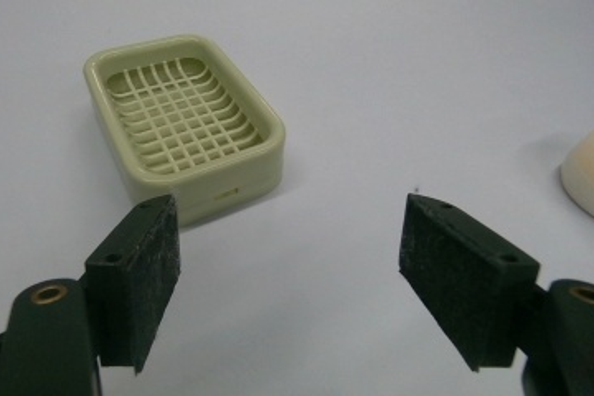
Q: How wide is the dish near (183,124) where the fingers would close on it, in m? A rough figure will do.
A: 0.08 m
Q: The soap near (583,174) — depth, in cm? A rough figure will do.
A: 20 cm
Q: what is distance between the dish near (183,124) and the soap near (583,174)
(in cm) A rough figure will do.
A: 23 cm
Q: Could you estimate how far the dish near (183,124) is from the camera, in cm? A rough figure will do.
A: 21 cm
